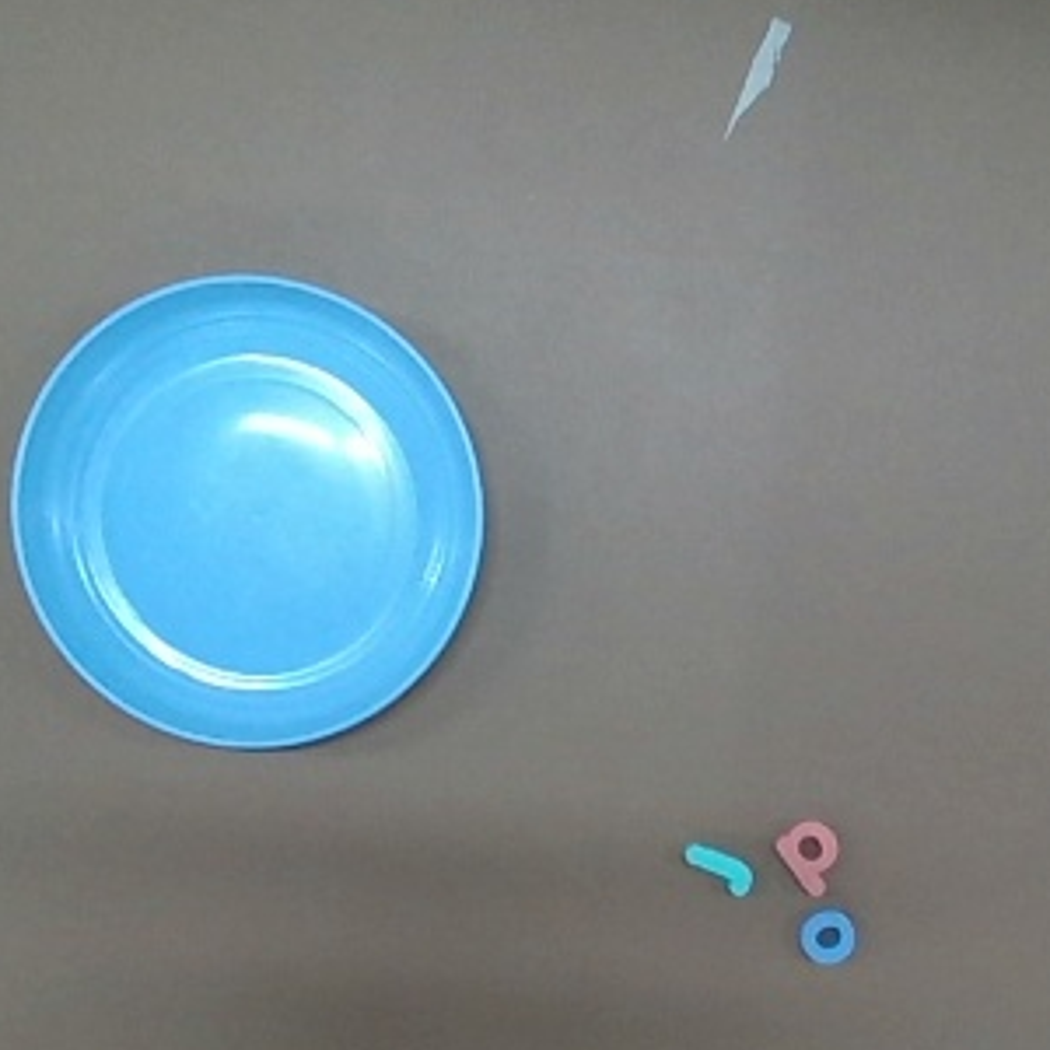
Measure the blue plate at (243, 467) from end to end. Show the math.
True size ≈ 19.9 cm
Opposite edges: (248, 278), (248, 747)
Size in pixels = 747 − 278 = 469 px
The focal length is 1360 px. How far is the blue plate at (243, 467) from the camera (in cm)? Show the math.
Distance = focal length × true size / size in pixels = 1360 × 19.9 / 469 = 57.7 cm
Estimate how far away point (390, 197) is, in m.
0.588
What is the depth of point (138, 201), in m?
0.586
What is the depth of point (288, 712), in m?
0.593
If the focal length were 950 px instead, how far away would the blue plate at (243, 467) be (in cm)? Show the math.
Distance = focal length × true size / size in pixels = 950 × 19.9 / 469 = 40.3 cm
